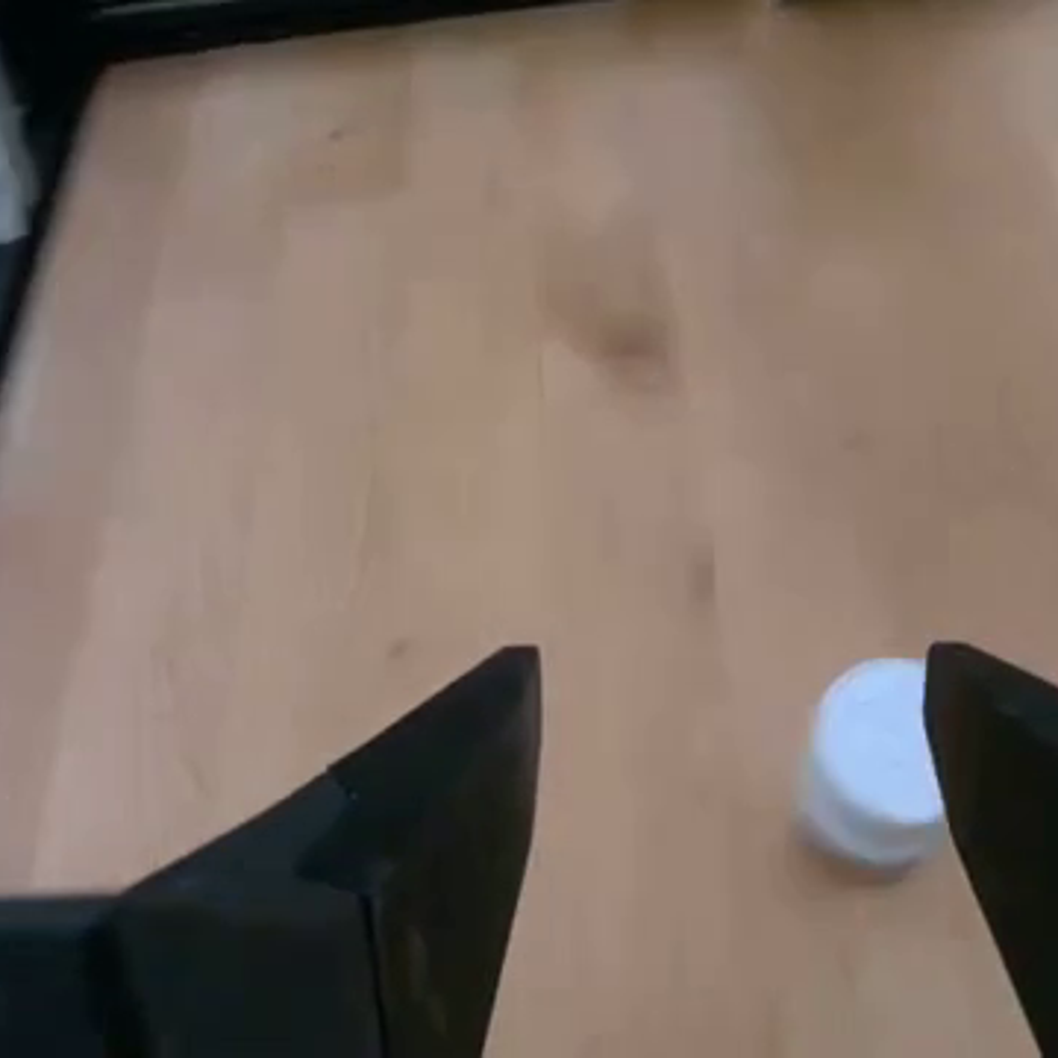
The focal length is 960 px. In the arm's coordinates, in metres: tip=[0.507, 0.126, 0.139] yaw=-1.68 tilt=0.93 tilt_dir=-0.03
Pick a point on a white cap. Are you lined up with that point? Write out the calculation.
White cap: at (874, 762)
Spot straight below the gripper: (765, 921)
Error right in the image ~ 0.021 m
Error up in the image ~ 0.015 m
Image right, in the arm's axes = (cos(yaw), sin(yaw)) = (cos(-1.68), sin(-1.68)) = (-0.109, -0.994)
Image up, in the arm's axes = (-sin(yaw), cos(yaw)) = (0.994, -0.109)
Move = error right * image right + error up * image up = 0.021 * (-0.109, -0.994) + 0.015 * (0.994, -0.109) = (0.013, -0.023) m
Target = tip + move = (0.507, 0.126) + (0.013, -0.023) = (0.520, 0.103) m
Length of the move = sqrt(0.013**2 + (-0.023)**2) = 0.026 m
Lined up (within 0.02 m)? 0.026 >= 0.02, so no
